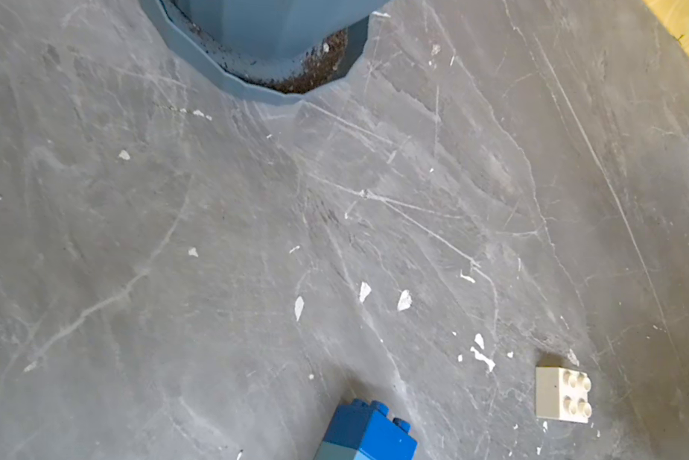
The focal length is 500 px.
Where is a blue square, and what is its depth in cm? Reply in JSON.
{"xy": [360, 427], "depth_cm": 23.6}
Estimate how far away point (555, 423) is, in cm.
35.3
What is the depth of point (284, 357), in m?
0.248
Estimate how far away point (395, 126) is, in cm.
31.5
